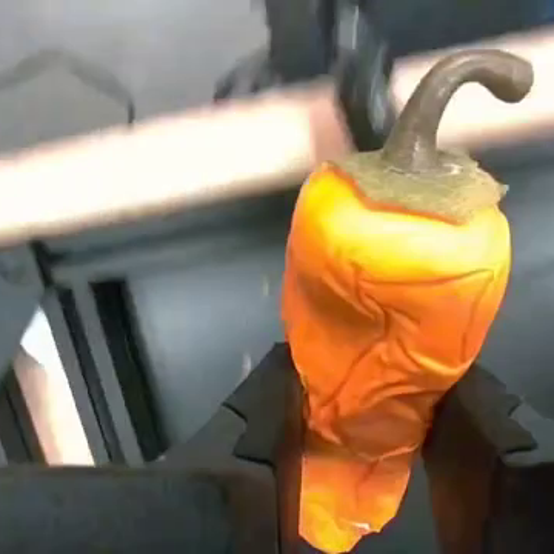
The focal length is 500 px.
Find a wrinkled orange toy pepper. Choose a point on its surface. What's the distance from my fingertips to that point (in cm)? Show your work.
Where the fingertips would meet: at (358, 368), depth ≈ 11.0 cm
Wrinkled orange toy pepper: at (399, 237), depth ≈ 6.9 cm
Ahead = object depth - fingertip depth = 6.9 - 11.0 = -4.1 cm
Right of the fingertips ≈ 0.2 cm
Down from the fingertips ≈ -2.5 cm
Total distance = sqrt(ahead^2 + right^2 + down^2) = sqrt((-4.1)^2 + 0.2^2 + (-2.5)^2) = 4.8 cm
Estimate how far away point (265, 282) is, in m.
0.17
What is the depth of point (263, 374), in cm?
8.7
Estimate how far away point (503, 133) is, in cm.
14.3
